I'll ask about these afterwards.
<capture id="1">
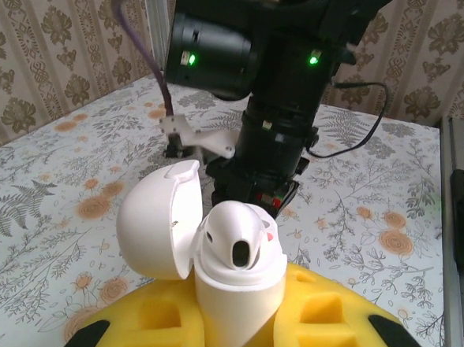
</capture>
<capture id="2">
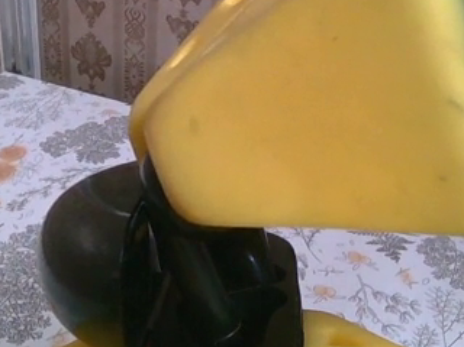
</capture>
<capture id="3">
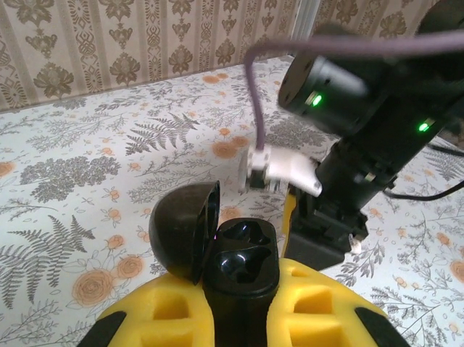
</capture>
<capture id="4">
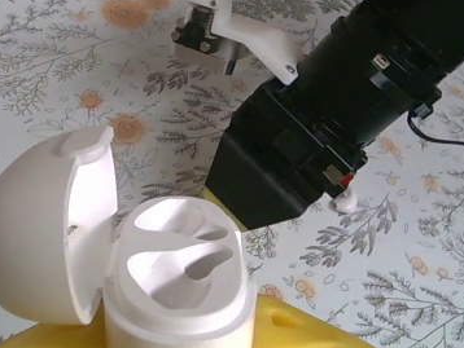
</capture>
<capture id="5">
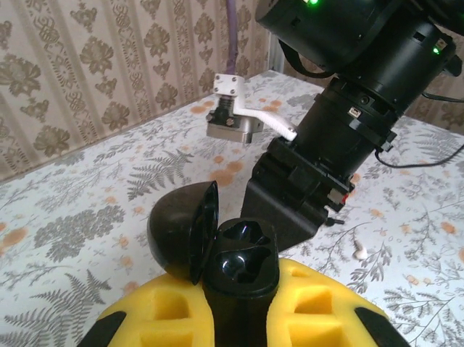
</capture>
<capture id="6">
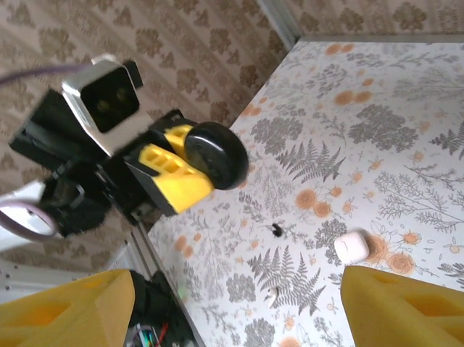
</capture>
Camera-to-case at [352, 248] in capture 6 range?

41.1 cm

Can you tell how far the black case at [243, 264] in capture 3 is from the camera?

8.4 cm

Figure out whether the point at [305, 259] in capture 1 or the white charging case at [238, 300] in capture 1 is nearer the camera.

the white charging case at [238, 300] in capture 1

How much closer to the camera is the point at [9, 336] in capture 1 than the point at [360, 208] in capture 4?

12.1 cm

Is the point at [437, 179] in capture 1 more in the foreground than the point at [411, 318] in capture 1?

no

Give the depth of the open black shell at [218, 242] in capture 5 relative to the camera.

8.7 cm

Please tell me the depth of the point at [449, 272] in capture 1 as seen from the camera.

34.7 cm

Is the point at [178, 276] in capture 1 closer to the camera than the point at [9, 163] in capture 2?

yes

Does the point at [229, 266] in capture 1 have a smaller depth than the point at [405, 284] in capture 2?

yes

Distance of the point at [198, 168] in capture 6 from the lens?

19.3 cm

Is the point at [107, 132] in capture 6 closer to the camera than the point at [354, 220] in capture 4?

yes

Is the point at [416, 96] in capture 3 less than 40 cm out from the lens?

yes

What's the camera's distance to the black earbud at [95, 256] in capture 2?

6.8 cm

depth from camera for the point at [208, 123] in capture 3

55.7 cm

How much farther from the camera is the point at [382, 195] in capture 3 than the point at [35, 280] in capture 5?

11.3 cm

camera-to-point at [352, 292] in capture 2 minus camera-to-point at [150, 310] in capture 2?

38.2 cm

